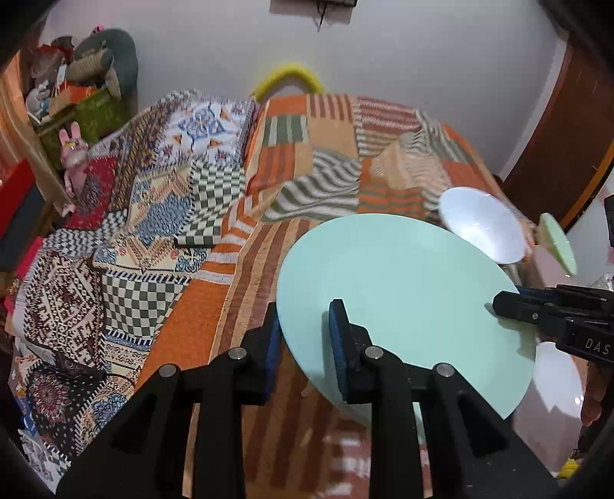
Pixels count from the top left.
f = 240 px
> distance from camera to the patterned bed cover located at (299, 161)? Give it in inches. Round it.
The camera is 16in from the patterned bed cover located at (299, 161).
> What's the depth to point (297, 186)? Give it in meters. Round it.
0.32m.
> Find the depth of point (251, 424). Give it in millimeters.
I'd estimate 148mm.
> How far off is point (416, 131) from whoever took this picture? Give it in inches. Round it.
Roughly 20in from the viewpoint.
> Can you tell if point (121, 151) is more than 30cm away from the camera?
yes
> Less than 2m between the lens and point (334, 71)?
yes
